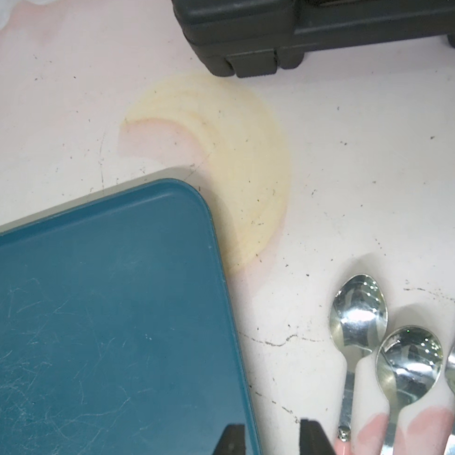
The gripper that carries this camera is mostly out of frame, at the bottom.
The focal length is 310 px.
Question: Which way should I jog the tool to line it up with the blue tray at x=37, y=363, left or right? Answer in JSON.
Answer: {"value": "left"}

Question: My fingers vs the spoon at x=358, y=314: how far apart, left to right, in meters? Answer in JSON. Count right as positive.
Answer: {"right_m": 0.053}

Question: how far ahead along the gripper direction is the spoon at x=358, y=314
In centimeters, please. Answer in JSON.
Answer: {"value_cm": 9.3}

